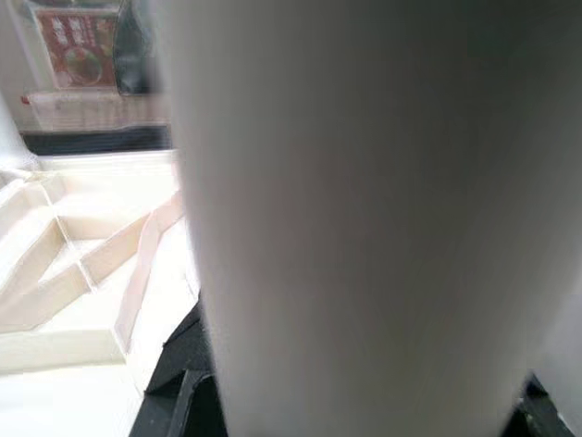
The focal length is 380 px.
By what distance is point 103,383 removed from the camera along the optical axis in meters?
0.227

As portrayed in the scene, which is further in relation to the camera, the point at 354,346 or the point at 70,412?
the point at 70,412

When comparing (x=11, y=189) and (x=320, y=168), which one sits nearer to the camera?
(x=320, y=168)

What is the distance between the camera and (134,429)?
5.9 centimetres

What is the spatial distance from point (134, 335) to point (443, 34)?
26.7 centimetres

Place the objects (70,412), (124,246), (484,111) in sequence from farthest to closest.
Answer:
(124,246) → (70,412) → (484,111)

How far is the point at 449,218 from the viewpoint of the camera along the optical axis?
47mm

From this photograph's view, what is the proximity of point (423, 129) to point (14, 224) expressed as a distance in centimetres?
43.1

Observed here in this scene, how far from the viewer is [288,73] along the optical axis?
42 mm

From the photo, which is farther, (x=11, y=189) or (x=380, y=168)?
(x=11, y=189)

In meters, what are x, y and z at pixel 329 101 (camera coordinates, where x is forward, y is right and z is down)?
(0.043, 0.004, -0.013)

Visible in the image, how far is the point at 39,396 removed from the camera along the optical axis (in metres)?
0.225

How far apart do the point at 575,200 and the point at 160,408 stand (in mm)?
69

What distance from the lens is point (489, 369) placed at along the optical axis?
5.9cm

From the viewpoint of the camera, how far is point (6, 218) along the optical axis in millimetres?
373

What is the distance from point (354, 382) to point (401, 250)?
0.025m

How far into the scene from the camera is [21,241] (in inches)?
13.45

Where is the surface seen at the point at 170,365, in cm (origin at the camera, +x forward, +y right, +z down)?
(6.7, -2.2, 2.6)

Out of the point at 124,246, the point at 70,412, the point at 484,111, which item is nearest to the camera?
the point at 484,111

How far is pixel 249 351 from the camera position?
2.43 inches

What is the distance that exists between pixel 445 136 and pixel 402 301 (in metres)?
0.023

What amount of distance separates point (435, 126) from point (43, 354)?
0.284m

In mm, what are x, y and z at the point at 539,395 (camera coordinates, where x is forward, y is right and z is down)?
(64, 42, 30)
